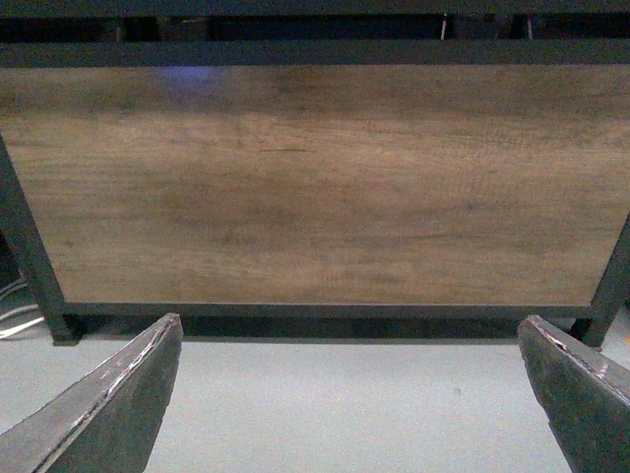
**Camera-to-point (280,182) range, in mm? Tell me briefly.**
Estimated at 573 millimetres.

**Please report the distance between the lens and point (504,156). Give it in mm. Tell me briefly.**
About 546 millimetres from the camera.

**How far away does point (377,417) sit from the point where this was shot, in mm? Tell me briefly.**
Somewhere near 646 millimetres.

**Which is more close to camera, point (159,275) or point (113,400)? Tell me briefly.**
Going with point (113,400).

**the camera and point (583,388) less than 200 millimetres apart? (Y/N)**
Y.

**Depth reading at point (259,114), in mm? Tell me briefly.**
It's 521 millimetres away.

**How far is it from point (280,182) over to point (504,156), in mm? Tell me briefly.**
They're about 320 millimetres apart.

